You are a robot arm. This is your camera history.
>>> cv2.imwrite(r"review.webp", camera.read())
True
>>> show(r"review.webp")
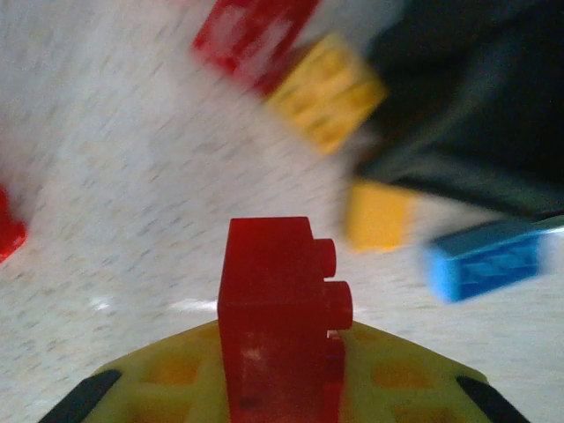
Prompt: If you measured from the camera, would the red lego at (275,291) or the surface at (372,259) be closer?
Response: the red lego at (275,291)

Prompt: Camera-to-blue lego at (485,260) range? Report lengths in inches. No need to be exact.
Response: 7 inches

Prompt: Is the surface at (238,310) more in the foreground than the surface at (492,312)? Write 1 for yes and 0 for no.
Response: 1

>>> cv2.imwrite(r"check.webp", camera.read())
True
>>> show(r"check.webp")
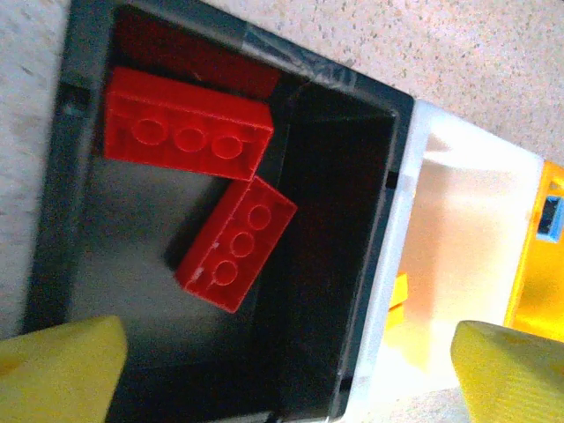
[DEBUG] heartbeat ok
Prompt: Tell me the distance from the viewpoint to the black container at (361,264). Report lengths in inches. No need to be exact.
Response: 6 inches

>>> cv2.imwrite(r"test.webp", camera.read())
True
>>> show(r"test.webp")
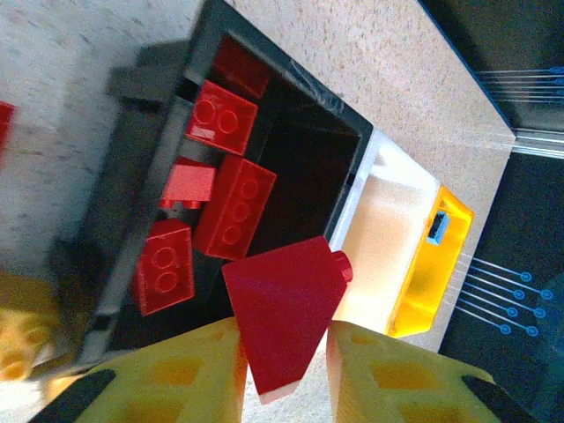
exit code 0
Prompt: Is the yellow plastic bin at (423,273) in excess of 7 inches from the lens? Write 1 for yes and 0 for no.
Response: 1

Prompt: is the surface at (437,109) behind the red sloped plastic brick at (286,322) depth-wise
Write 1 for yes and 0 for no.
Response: 1

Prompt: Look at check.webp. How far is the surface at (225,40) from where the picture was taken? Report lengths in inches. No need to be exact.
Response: 4 inches

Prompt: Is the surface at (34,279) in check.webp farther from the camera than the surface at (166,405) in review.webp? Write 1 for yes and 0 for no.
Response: 1

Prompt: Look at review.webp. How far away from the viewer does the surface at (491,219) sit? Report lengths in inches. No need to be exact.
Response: 8 inches

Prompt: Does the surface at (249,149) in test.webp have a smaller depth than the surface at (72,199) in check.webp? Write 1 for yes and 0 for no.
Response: 0

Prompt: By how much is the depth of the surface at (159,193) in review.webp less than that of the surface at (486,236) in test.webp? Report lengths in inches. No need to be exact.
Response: 22 inches

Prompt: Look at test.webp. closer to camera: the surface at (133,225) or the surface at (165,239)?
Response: the surface at (133,225)

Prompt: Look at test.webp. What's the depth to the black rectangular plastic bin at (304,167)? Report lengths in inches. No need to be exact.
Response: 9 inches

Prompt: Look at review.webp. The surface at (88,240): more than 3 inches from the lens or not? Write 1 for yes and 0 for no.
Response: 1

